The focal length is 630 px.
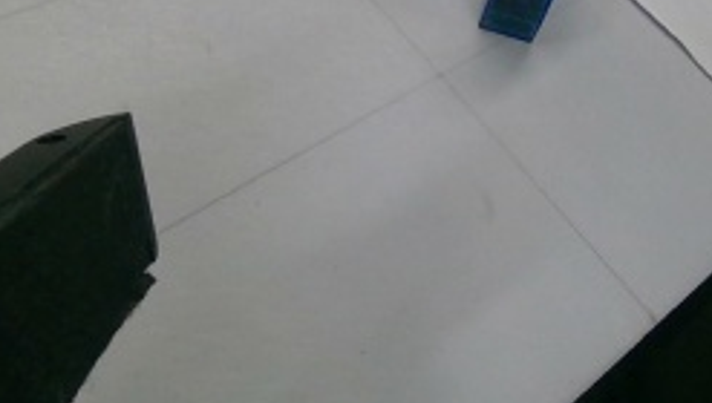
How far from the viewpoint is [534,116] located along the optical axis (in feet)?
0.69

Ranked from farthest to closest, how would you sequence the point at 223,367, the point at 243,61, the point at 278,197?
1. the point at 243,61
2. the point at 278,197
3. the point at 223,367

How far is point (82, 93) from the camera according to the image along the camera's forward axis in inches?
7.83

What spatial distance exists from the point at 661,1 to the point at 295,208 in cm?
17.2

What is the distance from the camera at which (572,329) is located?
0.588ft

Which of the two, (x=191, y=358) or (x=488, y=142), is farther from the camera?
(x=488, y=142)

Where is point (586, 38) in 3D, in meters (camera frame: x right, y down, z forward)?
(0.087, -0.062, 0.228)

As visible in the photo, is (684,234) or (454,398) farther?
(684,234)

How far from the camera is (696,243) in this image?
0.20 meters

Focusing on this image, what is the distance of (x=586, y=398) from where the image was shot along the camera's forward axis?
6.84 inches

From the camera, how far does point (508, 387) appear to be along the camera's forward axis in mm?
170

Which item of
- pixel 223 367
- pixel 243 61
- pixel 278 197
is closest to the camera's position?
pixel 223 367

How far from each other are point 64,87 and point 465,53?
0.13m

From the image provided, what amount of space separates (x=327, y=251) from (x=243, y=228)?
2.5 centimetres

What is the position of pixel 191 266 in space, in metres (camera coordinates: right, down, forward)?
(-0.045, 0.018, 0.178)

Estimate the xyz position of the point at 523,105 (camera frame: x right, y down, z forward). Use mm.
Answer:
(58, -34, 212)

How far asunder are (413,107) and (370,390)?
92 millimetres

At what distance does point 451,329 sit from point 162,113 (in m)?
0.11

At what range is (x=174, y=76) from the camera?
204 mm

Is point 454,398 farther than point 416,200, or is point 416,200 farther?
point 416,200

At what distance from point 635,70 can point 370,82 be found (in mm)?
101

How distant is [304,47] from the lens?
0.21 meters

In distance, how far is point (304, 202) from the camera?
0.19m
